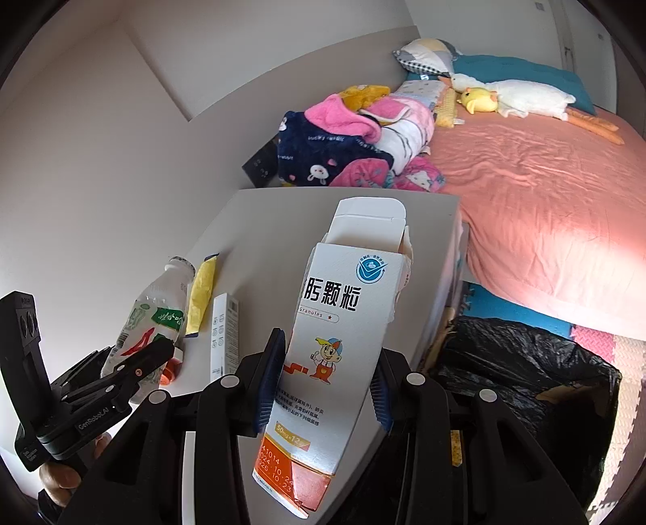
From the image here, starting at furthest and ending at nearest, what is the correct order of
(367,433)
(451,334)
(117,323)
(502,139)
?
1. (502,139)
2. (117,323)
3. (451,334)
4. (367,433)

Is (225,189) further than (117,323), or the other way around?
(225,189)

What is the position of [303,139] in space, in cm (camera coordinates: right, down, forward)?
(-4.4, -30.3, 51.1)

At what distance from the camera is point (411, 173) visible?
24.33 inches

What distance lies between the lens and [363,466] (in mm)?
172

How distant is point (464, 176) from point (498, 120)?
1.848 feet

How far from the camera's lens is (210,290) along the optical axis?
36.9 centimetres

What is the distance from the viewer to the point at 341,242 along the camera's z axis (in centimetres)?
10.9

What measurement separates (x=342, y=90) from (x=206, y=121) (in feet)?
1.998

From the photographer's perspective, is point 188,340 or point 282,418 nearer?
point 282,418

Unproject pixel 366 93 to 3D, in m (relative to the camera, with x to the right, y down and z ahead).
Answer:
(0.147, -0.602, 0.669)

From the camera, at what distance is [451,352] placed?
32.2 centimetres

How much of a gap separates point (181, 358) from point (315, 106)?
57.8cm

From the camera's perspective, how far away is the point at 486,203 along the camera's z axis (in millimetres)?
586

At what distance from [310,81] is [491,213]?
702mm

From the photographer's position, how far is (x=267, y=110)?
22.01 inches

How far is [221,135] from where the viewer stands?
1.584 feet

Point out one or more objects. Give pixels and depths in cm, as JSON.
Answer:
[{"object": "medicine box", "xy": [335, 343], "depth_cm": 8.7}, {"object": "black trash bag", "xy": [525, 364], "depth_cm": 24.5}, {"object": "slim white carton", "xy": [224, 335], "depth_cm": 27.3}]
